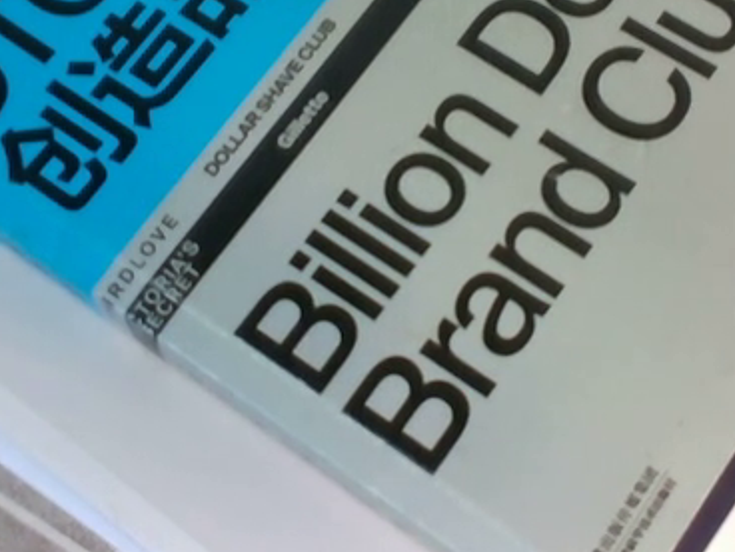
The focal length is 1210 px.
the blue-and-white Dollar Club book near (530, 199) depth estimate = 25 cm.
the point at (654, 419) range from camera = 24 cm.
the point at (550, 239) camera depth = 25 cm.
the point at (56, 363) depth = 27 cm.
